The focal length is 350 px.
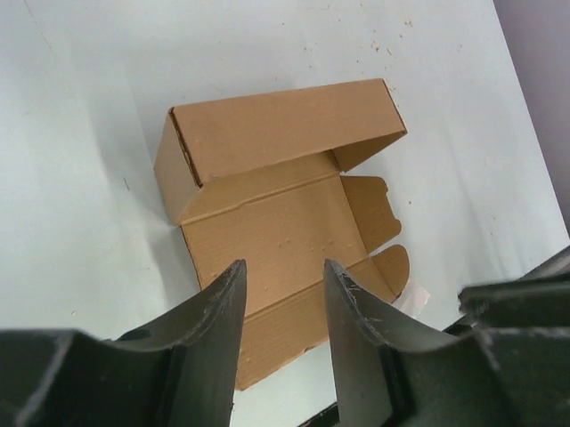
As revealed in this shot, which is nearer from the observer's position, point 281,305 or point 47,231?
point 47,231

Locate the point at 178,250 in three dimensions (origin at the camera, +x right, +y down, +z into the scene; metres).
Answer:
(-0.085, 0.024, 0.272)

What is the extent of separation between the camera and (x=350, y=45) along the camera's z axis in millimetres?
391

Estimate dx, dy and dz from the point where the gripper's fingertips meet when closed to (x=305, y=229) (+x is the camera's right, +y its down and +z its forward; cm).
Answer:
(2.0, -0.9, 17.5)

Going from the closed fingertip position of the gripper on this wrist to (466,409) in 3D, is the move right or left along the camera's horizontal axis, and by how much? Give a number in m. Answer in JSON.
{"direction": "right", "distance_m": 0.021}

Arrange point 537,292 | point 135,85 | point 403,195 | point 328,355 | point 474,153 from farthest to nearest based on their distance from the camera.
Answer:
point 474,153 → point 403,195 → point 328,355 → point 135,85 → point 537,292

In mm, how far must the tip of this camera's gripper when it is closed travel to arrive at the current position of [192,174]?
79

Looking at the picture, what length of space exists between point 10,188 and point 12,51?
0.097 meters

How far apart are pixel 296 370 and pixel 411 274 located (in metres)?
0.169

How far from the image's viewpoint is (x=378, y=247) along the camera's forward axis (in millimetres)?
344

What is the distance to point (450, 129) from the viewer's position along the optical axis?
0.451 metres

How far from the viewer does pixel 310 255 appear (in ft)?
1.056

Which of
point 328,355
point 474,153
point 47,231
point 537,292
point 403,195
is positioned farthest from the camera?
point 474,153

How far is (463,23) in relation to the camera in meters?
0.508

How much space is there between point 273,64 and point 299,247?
0.594 feet

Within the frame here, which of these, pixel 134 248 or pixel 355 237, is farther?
pixel 355 237

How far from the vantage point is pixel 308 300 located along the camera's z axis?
311mm

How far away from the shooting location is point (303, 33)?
361mm

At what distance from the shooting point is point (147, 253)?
0.261 meters

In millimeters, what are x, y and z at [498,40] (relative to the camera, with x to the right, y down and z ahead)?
(341, -291, 549)

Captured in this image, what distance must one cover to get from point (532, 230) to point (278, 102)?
18.62 inches

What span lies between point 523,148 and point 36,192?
61.8cm

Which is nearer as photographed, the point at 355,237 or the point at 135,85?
the point at 135,85

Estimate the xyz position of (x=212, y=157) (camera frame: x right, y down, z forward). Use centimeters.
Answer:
(-4.3, -3.6, 19.9)

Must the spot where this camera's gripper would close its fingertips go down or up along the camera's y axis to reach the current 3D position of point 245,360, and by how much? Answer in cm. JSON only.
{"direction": "down", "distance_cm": 9.1}

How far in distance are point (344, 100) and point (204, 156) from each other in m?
0.116

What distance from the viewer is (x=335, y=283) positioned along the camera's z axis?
0.114 meters
